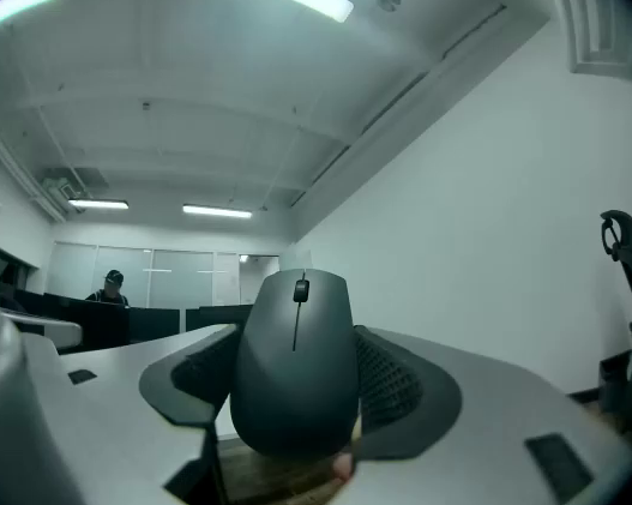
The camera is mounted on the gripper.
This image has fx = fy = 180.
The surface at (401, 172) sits 2.03 m from the camera.
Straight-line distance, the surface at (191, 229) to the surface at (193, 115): 2.49 m.
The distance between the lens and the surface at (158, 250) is 3.08 m.
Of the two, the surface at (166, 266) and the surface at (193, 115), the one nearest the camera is the surface at (193, 115).
